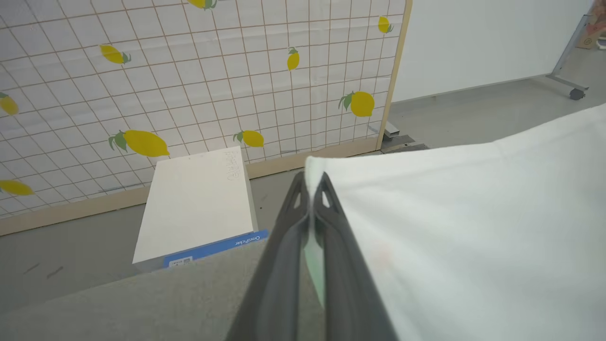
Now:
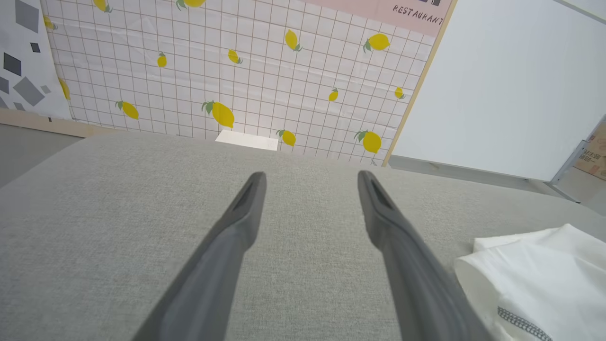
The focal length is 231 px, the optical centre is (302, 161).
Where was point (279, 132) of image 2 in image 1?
[237, 137]
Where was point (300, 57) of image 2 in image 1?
[220, 17]
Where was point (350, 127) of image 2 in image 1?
[329, 96]
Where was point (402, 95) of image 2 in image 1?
[389, 27]
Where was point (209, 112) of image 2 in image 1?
[124, 147]
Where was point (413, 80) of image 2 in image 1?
[399, 0]
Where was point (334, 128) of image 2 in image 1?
[309, 104]
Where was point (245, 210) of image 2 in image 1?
moved
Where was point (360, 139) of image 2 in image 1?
[346, 106]
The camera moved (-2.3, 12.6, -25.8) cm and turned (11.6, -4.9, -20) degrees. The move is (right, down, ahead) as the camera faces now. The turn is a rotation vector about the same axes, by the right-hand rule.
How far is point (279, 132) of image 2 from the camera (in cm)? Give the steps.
Same point in image 1: (237, 137)
Lens distortion: small
Without the rotation = (237, 137) rotated by (-11.6, 4.9, 20) degrees = (262, 166)
Disparity in y = 166 − 132 = 34 px
Pixels from centre = 166 − 161 = 5 px
Depth = (focal length × move down − pixels from centre × move ahead) / disparity = (231 × 12.6 − 5 × (-25.8)) / 34 = (2910.6 − (-129)) / 34 = 3039.6 / 34 = 89.4 cm
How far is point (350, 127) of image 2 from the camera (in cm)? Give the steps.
Same point in image 1: (329, 96)
Lens distortion: small
Without the rotation = (329, 96) rotated by (-11.6, 4.9, 20) degrees = (360, 159)
Disparity in y = 159 − 127 = 32 px
Pixels from centre = 159 − 161 = -2 px
Depth = (focal length × move down − pixels from centre × move ahead) / disparity = (231 × 12.6 − (-2) × (-25.8)) / 32 = (2910.6 − 51.6) / 32 = 2859 / 32 = 89.3 cm
